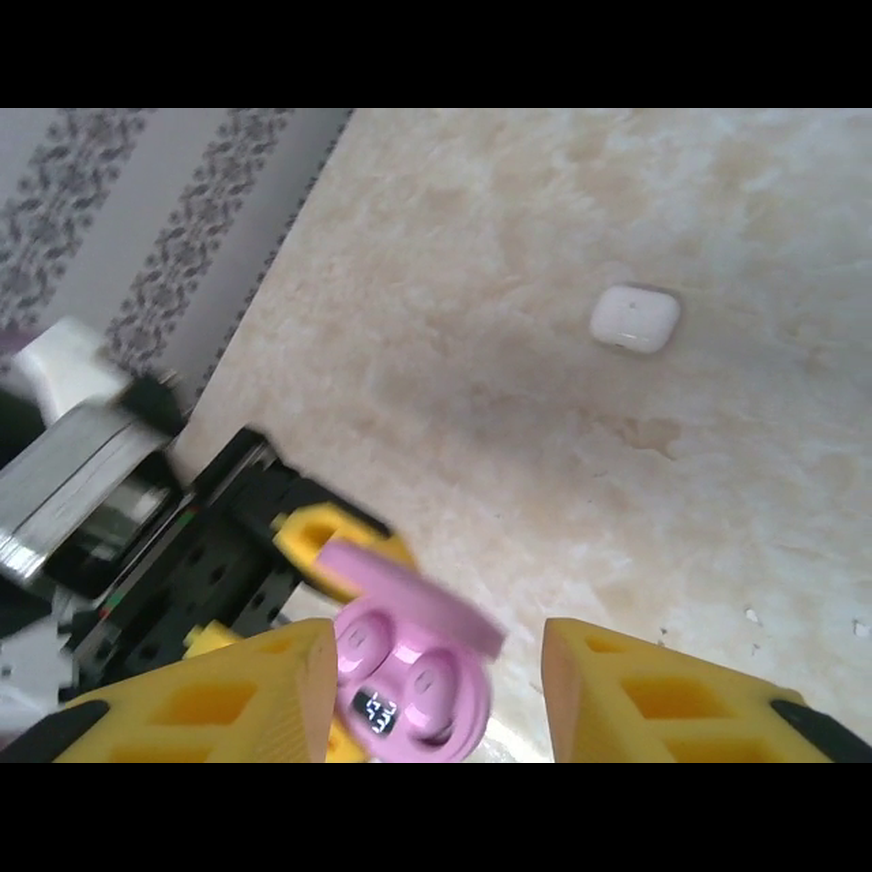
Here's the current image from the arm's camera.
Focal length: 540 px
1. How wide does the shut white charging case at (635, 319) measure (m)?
0.059
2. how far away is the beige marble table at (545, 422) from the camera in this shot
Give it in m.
0.419
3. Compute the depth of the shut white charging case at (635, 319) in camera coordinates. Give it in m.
0.385
